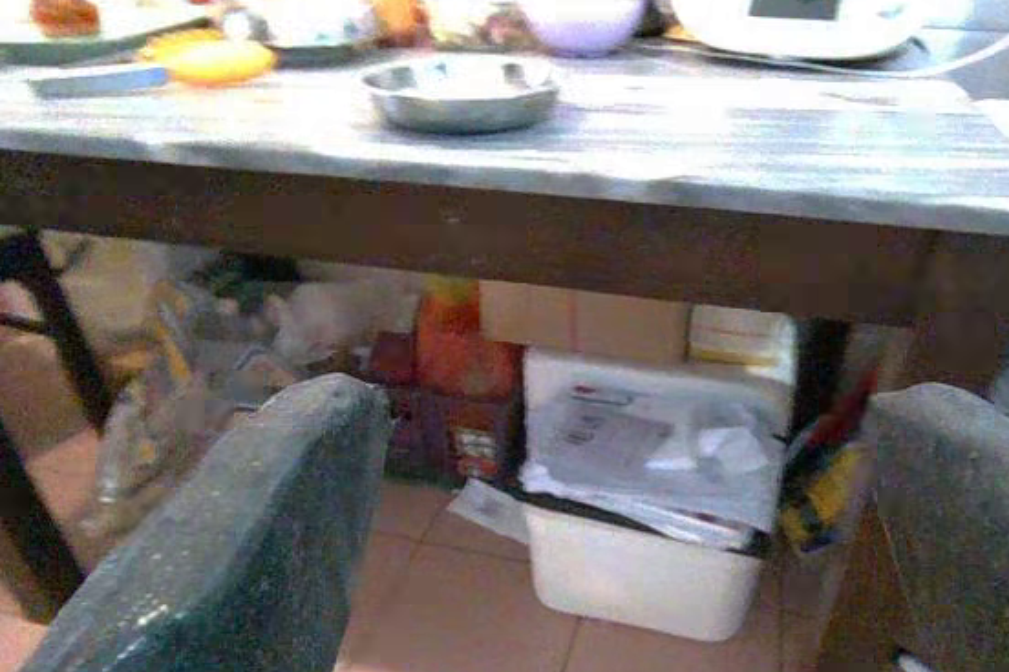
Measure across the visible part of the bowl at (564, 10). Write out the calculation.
Actual size: about 12.7 cm
Opposite edges: (521, 10), (644, 10)
Size in the image = 644 - 521 = 123 px
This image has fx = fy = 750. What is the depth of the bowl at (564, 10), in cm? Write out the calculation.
Depth = focal length * actual size / size in the image = 750 * 12.7 / 123 = 77.4 cm
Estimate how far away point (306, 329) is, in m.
1.169
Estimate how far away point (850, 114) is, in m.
0.584
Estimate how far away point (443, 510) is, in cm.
120.2
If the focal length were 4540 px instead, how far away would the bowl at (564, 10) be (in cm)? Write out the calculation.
Depth = focal length * actual size / size in the image = 4540 * 12.7 / 123 = 468.8 cm
